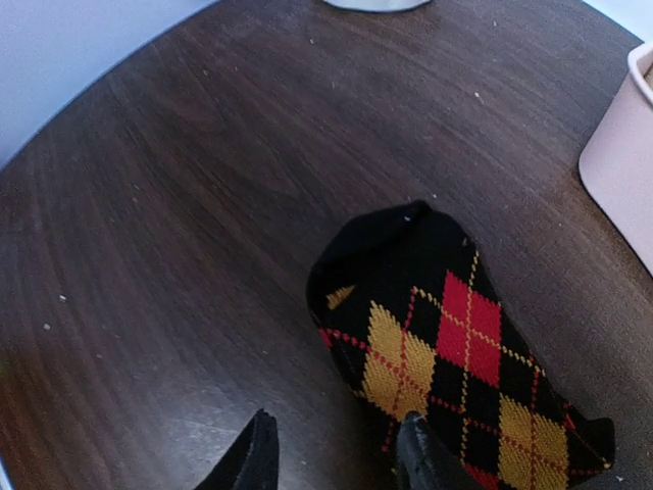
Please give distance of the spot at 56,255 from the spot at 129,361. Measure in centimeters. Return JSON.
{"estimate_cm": 10.0}
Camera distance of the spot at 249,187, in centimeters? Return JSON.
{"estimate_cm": 18.7}
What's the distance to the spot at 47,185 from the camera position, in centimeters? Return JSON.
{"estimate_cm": 20.8}
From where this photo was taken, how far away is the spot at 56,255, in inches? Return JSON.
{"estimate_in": 7.1}
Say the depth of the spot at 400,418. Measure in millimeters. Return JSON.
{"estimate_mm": 119}
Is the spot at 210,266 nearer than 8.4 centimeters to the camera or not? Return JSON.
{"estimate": false}
